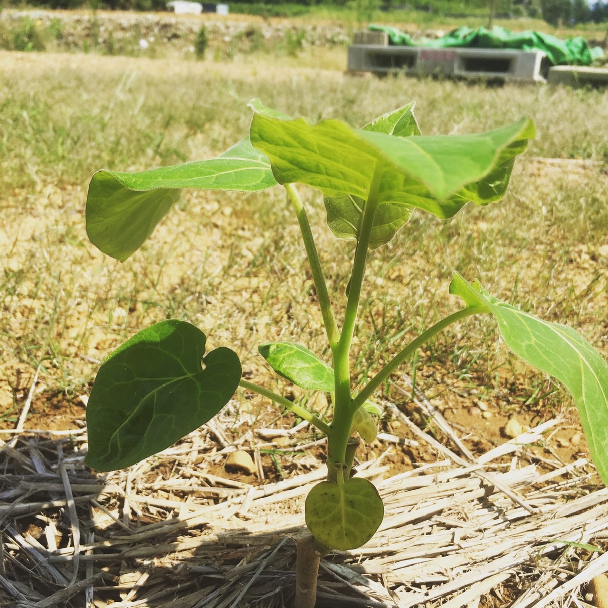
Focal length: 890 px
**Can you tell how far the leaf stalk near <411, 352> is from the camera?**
The leaf stalk near <411, 352> sits about 548 mm away.

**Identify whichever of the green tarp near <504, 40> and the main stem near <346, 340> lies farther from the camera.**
That would be the green tarp.

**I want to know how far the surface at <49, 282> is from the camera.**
996 mm, roughly.

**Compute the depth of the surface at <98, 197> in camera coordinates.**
547 mm.

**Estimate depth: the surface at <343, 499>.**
Maybe 533 mm.

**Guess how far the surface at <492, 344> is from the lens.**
The depth is 941 mm.

